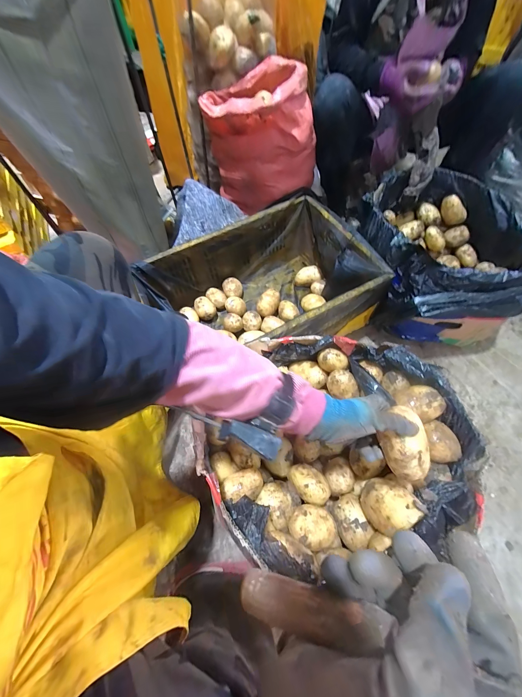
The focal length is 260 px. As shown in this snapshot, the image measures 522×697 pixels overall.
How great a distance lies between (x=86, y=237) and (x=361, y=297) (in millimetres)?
578

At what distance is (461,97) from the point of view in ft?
2.681

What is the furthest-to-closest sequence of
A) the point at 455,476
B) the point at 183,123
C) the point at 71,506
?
the point at 183,123
the point at 455,476
the point at 71,506

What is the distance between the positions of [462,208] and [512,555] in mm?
946

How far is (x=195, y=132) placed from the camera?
3.185 feet

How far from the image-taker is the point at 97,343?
20.5 cm

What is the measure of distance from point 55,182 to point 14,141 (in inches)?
3.92

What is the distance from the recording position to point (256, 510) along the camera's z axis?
405 mm

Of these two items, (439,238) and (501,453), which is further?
(439,238)

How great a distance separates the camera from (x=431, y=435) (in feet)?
1.509

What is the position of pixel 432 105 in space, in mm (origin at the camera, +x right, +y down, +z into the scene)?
(463, -653, 712)

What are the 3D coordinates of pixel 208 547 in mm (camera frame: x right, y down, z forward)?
(-121, 456, 608)

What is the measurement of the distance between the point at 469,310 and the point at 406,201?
1.635 ft

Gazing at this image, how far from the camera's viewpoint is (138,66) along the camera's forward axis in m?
1.103

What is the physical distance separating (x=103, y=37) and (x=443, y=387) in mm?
959

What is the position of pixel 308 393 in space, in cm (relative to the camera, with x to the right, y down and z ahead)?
(6.2, 5.8, 34.3)

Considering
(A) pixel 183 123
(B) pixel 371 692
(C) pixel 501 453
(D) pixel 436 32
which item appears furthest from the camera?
(A) pixel 183 123

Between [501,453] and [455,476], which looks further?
[501,453]

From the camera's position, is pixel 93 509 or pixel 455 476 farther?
pixel 455 476

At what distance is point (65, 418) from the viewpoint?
10.70 inches

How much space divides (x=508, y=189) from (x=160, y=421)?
1.285 metres

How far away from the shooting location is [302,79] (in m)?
0.650

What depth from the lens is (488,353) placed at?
31.76 inches
